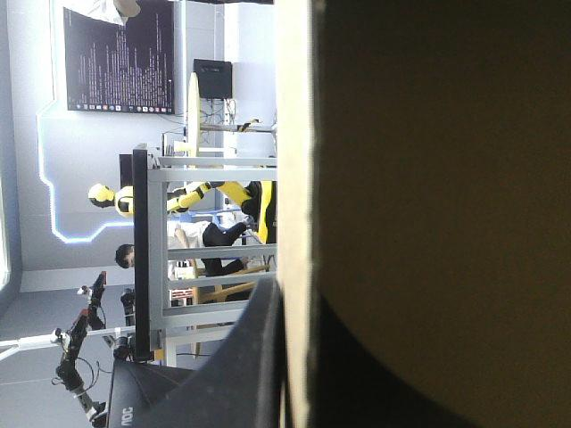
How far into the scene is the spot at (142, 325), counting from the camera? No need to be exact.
146 centimeters.

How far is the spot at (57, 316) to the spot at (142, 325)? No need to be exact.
324 centimeters.

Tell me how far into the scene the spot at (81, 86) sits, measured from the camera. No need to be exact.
417 centimeters.

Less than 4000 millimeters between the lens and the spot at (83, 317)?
Yes.

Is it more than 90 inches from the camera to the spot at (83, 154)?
Yes.

